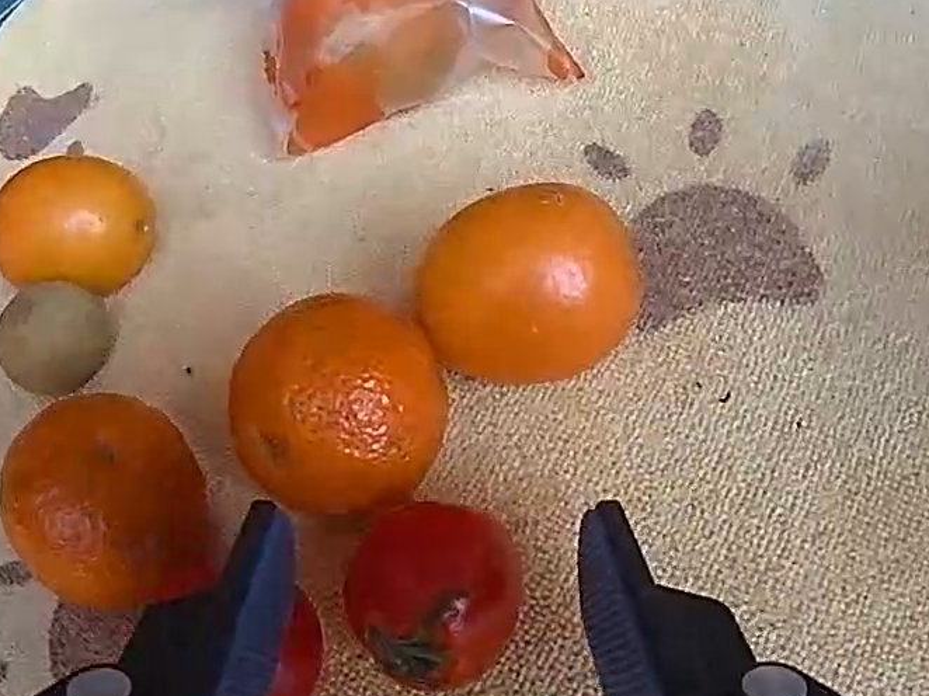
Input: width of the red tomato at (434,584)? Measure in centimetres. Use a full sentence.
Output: A gripper closing on the red tomato at (434,584) needs an opening of about 2.7 cm.
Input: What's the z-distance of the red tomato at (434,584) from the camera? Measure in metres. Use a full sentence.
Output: The camera sees the red tomato at (434,584) at a depth of 0.124 m.
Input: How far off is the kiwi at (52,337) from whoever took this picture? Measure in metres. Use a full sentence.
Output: The distance from the camera to the kiwi at (52,337) is 0.186 m.
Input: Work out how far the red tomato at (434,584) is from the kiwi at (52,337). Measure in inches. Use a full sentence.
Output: Taking depth into account, the red tomato at (434,584) and the kiwi at (52,337) are 4.4 in apart.
